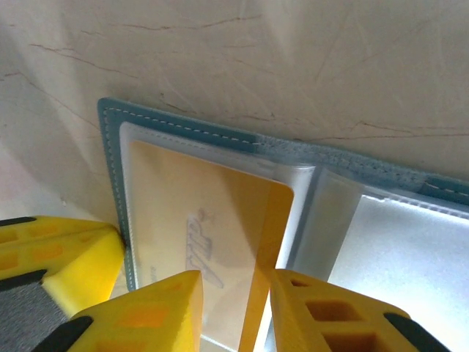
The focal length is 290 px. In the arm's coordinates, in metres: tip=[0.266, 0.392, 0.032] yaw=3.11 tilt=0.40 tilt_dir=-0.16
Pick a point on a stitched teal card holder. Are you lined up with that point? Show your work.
Stitched teal card holder: at (111, 154)
Spot straight below the gripper: (243, 271)
Error right in the image: about -0.056 m
Error up in the image: about 0.034 m
Image right, in the arm's axes = (cos(yaw), sin(yaw)) = (cos(3.11), sin(3.11)) = (-1.000, 0.032)
Image up, in the arm's axes = (-sin(yaw), cos(yaw)) = (-0.032, -1.000)
Move = error right * image right + error up * image up = -0.056 * (-1.000, 0.032) + 0.034 * (-0.032, -1.000) = (0.055, -0.036) m
New position = tip + move = (0.266, 0.392) + (0.055, -0.036) = (0.321, 0.356) m
Length of the move = sqrt(0.055^2 + (-0.036)^2) = 0.066 m
Lined up (within 0.02 m)? 0.066 >= 0.02, so no
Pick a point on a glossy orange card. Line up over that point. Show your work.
Glossy orange card: at (205, 213)
Spot straight below the gripper: (243, 271)
Error right in the image: about -0.013 m
Error up in the image: about 0.021 m
Image right, in the arm's axes = (cos(yaw), sin(yaw)) = (cos(3.11), sin(3.11)) = (-1.000, 0.032)
Image up, in the arm's axes = (-sin(yaw), cos(yaw)) = (-0.032, -1.000)
Move = error right * image right + error up * image up = -0.013 * (-1.000, 0.032) + 0.021 * (-0.032, -1.000) = (0.012, -0.021) m
New position = tip + move = (0.266, 0.392) + (0.012, -0.021) = (0.278, 0.371) m
Length of the move = sqrt(0.012^2 + (-0.021)^2) = 0.024 m
Lined up before the move (within 0.02 m)? 0.024 >= 0.02, so no
